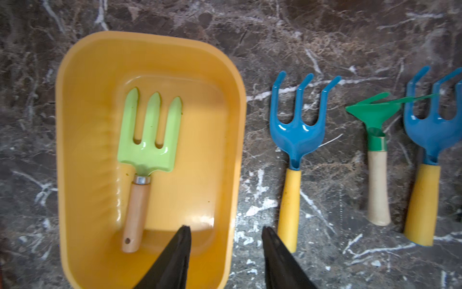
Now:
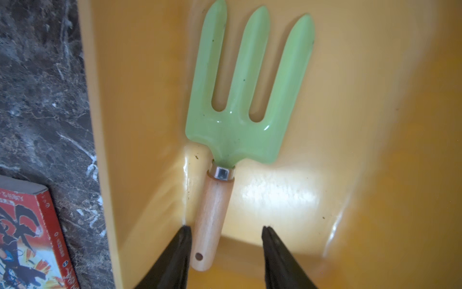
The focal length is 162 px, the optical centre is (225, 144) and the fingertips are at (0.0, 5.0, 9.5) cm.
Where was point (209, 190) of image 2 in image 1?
[133, 191]
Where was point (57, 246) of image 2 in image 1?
out of view
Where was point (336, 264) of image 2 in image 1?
[218, 230]
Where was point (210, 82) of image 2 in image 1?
[131, 128]
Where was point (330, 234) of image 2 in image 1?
[213, 212]
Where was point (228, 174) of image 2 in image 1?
[145, 180]
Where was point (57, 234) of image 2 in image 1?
out of view
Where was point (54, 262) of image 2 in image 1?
out of view
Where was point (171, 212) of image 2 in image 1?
[107, 214]
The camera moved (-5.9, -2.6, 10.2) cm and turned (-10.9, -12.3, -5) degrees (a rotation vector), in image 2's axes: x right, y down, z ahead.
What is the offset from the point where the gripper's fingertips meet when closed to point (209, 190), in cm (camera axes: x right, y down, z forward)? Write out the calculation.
In image 1: (133, 191)
Lens distortion: small
Without the rotation = (133, 191) rotated by (10.9, 12.3, 5) degrees = (175, 150)
Disparity in y = 150 - 190 = -40 px
Pixels from centre = 150 - 144 = 6 px
Depth = (focal length · move down - pixels from centre · move ahead) / disparity = (162 · (-2.6) - 6 · 10.2) / (-40) = (-421.2 - 61.2) / (-40) = -482.4 / (-40) = 12.1 cm
Right of the camera ≈ -1.2 cm
Down from the camera ≈ 3.2 cm
From the fingertips = (right, down, depth) - fingertips = (-1.2, 3.2, 12.1) - (0.0, 5.0, 9.5) = (-1.2, -1.8, 2.6) cm
Would the fingertips close on that exact spot? no
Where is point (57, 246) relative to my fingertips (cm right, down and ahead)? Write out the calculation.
In image 1: out of view, so can't triangulate
Estimated depth ≈ 20.1 cm
Right of the camera ≈ -21.0 cm
Down from the camera ≈ 11.9 cm
From the fingertips = (right, down, depth) - fingertips = (-21.0, 11.9, 20.1) - (0.0, 5.0, 9.5) = (-21.0, 6.9, 10.6) cm
Would the fingertips close on that exact spot? no
